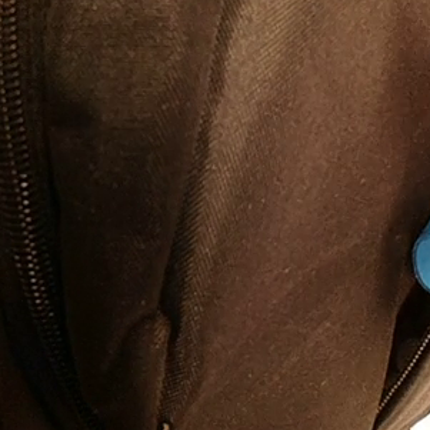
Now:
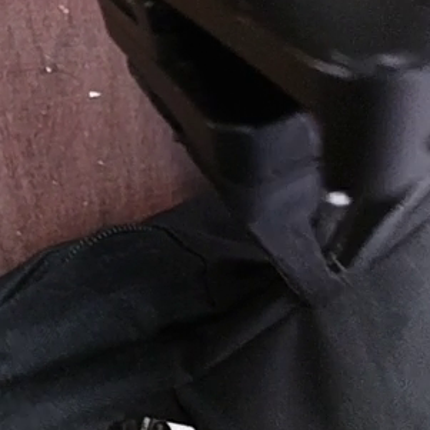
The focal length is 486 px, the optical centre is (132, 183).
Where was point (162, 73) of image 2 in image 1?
moved
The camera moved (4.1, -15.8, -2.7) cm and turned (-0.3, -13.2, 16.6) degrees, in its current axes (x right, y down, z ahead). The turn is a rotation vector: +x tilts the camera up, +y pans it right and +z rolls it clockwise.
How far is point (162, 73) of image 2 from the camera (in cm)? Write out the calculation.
Match in image 1: it moved, so can't triangulate
Depth ≈ 7.0 cm
